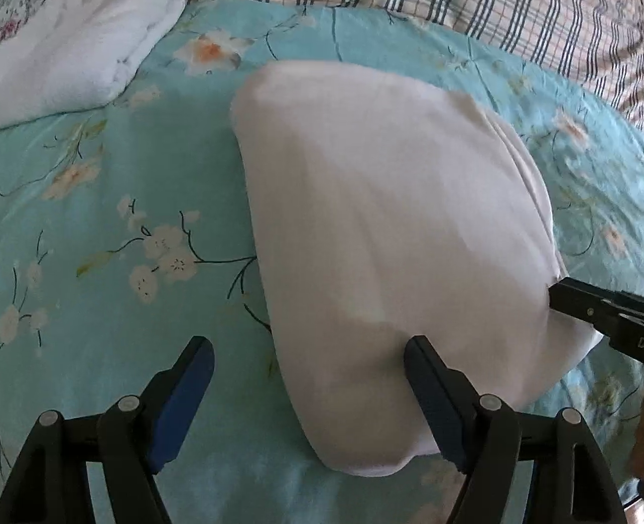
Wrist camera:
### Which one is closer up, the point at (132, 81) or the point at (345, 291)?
The point at (345, 291).

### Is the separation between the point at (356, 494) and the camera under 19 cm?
Yes.

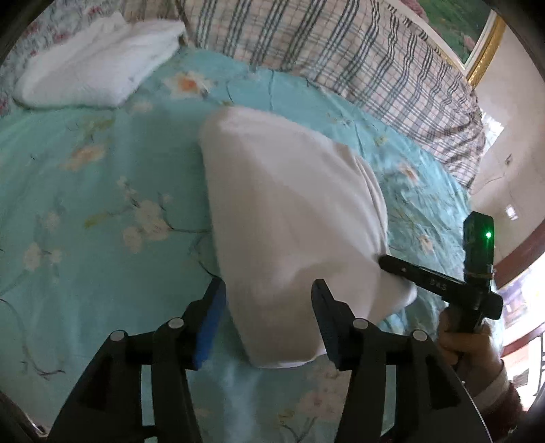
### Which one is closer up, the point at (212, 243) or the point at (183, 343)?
The point at (183, 343).

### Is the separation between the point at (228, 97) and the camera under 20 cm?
No.

